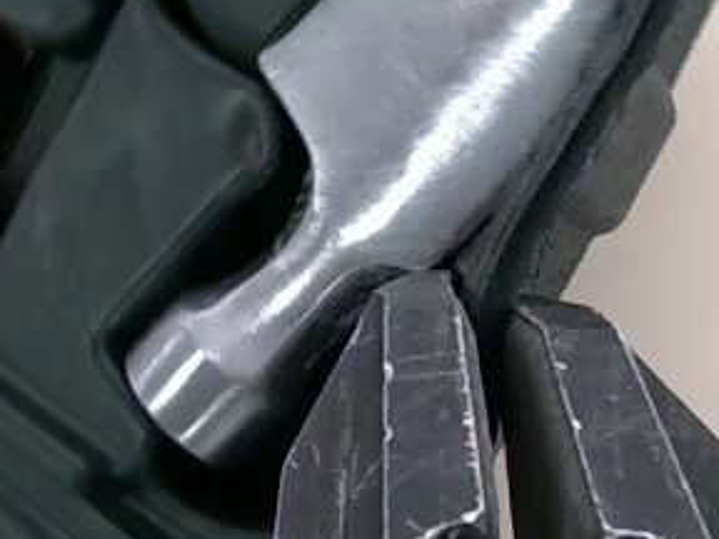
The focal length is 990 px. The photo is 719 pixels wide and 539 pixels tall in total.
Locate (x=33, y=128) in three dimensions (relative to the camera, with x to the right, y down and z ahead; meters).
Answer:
(-0.039, -0.017, 0.124)

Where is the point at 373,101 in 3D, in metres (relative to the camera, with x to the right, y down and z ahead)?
(0.002, -0.016, 0.093)

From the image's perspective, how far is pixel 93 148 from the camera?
0.358 ft

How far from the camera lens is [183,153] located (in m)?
0.103

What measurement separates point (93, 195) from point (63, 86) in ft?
0.062

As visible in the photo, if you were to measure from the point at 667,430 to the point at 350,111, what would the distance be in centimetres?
4.4

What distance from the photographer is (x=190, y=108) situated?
0.340ft

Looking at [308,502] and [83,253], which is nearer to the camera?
[308,502]

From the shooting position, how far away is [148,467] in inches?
3.87

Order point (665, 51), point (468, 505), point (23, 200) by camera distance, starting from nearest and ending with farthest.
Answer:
point (468, 505), point (665, 51), point (23, 200)

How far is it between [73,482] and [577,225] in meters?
0.059

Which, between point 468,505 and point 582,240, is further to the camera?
point 582,240

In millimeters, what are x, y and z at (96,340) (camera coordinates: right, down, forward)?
(-27, 7, 105)

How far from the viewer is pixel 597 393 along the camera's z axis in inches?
2.71

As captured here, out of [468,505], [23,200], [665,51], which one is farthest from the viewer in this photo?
[23,200]

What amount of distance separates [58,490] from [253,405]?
28mm

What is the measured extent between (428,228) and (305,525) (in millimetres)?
38

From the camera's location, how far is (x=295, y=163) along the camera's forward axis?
0.098m

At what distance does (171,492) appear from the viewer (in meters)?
0.098

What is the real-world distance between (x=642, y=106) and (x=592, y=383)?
0.034m

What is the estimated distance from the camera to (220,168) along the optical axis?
99 mm

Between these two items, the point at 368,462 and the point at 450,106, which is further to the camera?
the point at 450,106

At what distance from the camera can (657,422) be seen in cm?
6.6
